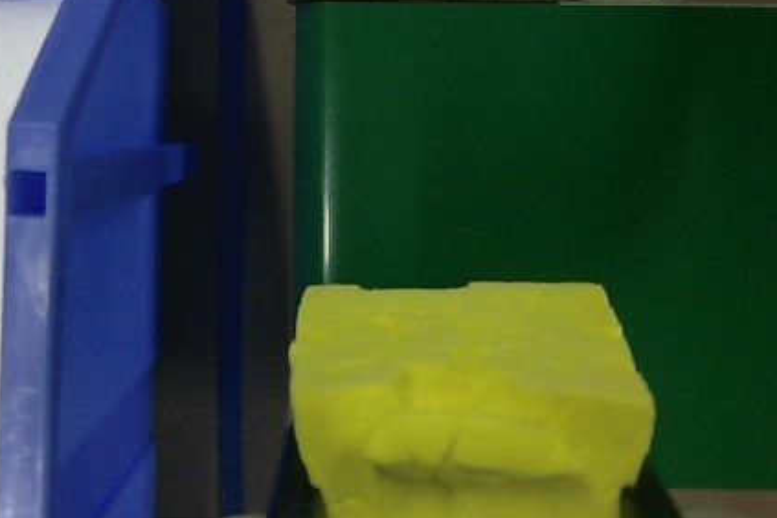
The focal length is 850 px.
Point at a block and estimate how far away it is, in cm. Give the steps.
Pixel: (469, 421)
Edge pixels: (298, 444), (651, 444)
Span in pixels = 651 - 298 = 353 px
True span: about 5.3 cm
Depth = focal length * true span / span in pixels = 850 * 5.3 / 353 = 12.8 cm
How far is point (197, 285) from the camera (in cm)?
31.4
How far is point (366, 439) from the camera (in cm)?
12.8
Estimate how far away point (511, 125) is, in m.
0.237
